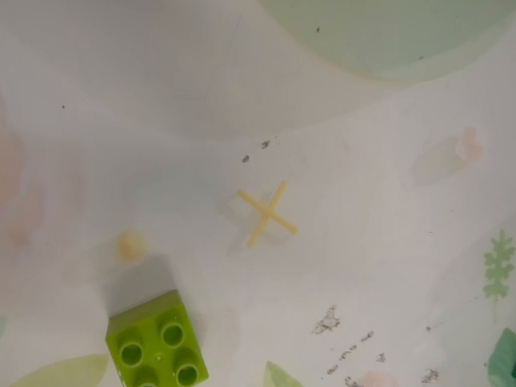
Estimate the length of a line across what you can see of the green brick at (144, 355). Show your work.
Real size ≈ 3.1 cm
Edge pixels: (116, 368), (194, 335)
Apparent size = √((194 - 116)² + (368 - 335)²) = 85 px
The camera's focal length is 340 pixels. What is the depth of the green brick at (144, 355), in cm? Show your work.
Distance from the camera = focal length × real size / apparent size = 340 × 3.1 / 85 = 12.4 cm
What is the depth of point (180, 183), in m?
0.15
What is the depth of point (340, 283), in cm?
16.7
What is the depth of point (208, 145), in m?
0.15
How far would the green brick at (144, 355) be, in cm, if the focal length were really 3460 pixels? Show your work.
Distance from the camera = focal length × real size / apparent size = 3460 × 3.1 / 85 = 126.2 cm
